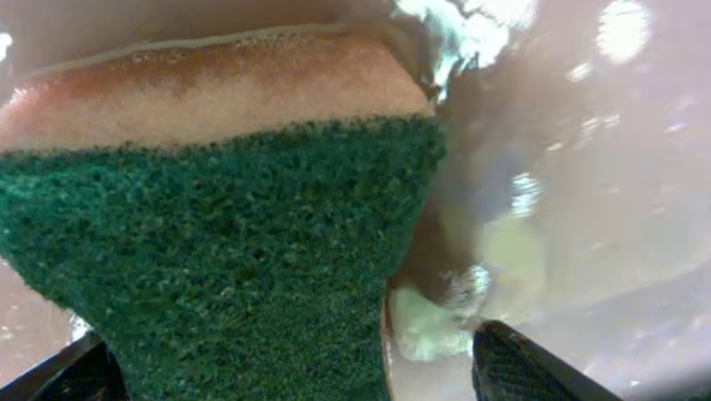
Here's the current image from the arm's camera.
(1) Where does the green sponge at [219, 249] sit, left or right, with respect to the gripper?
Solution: left
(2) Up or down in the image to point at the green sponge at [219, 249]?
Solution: up
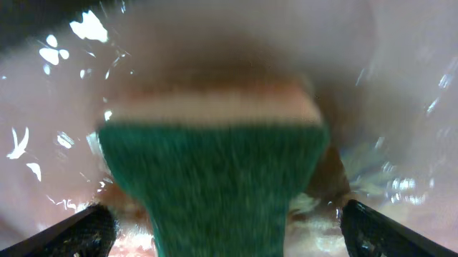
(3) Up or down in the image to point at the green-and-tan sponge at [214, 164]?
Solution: up
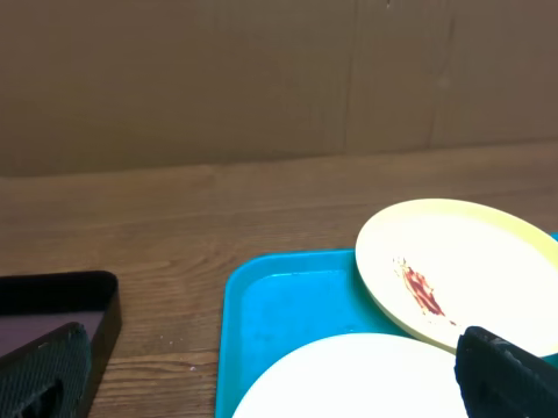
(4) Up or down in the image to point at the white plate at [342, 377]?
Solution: down
